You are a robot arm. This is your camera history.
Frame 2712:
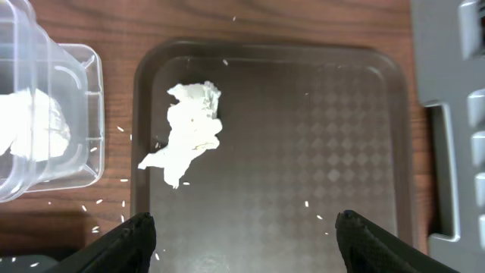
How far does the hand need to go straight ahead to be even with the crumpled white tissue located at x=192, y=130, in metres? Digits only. 0.135
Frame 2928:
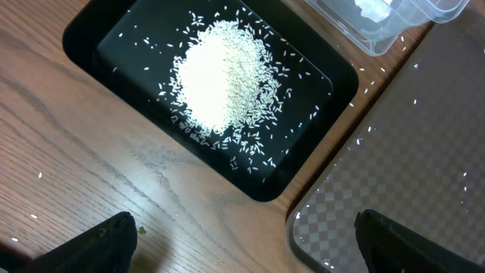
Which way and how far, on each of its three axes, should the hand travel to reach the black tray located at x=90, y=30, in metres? 0.157 left, 0.060 up, 0.201 forward
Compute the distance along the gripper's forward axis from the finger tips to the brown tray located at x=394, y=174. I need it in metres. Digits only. 0.203
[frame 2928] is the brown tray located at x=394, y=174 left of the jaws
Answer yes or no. no
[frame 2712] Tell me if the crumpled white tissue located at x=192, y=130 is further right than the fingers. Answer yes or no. no
